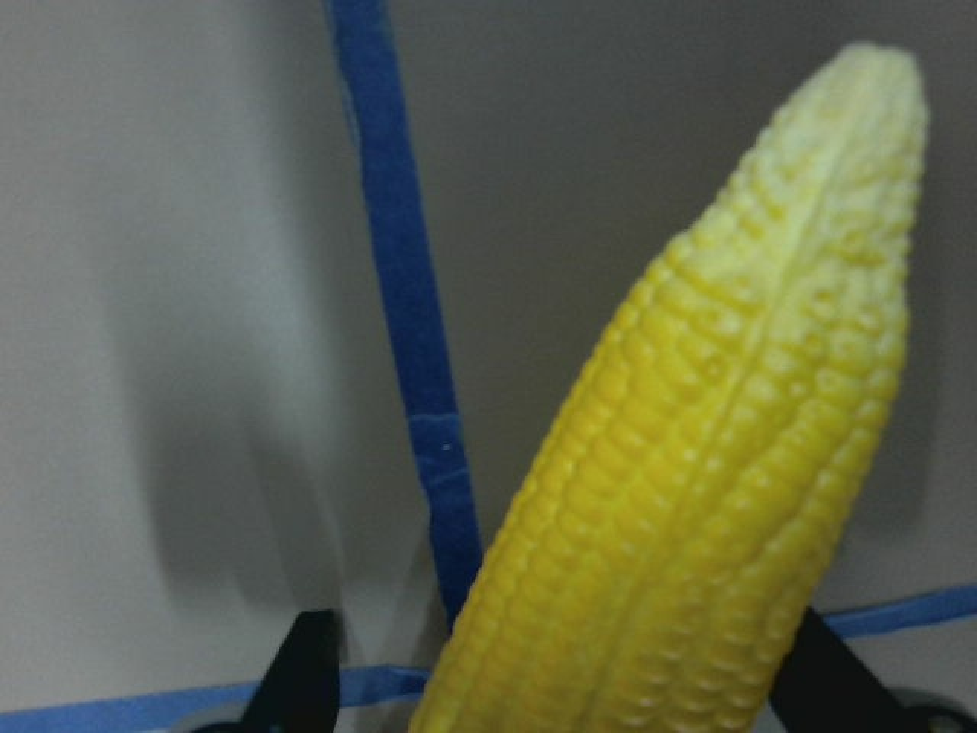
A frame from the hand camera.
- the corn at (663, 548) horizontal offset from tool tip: Right 12 millimeters
